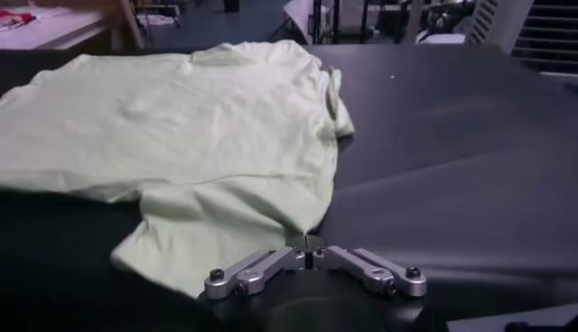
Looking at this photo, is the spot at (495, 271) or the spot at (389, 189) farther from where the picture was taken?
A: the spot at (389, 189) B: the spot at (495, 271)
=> A
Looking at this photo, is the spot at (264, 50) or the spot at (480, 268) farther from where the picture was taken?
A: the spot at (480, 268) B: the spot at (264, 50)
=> B
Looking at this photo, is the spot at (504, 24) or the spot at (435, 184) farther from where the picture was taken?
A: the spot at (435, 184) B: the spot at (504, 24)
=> B
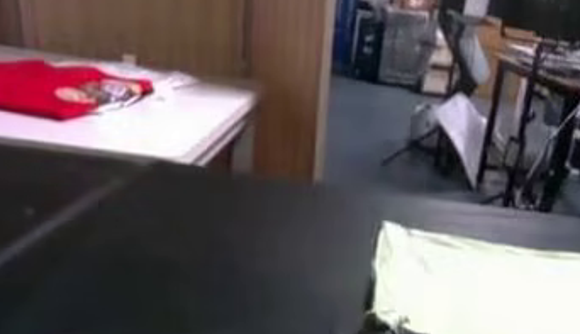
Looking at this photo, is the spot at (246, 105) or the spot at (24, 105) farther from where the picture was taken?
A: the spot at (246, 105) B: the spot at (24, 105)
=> A
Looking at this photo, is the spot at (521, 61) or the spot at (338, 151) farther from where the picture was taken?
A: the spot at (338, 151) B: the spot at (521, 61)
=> A
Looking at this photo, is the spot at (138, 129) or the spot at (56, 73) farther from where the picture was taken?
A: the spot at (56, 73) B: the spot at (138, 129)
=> A
